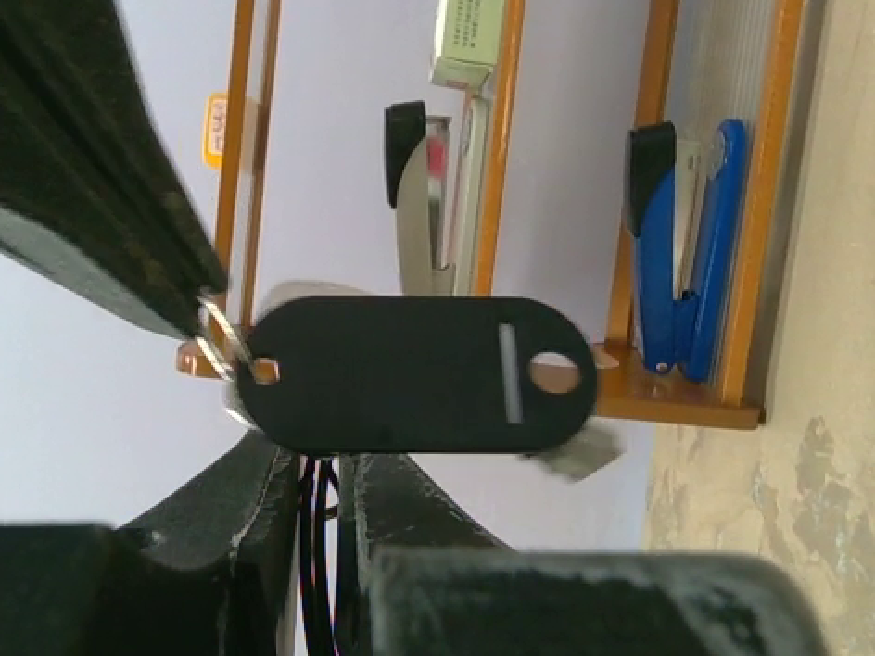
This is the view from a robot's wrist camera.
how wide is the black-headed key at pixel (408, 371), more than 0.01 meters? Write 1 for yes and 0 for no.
1

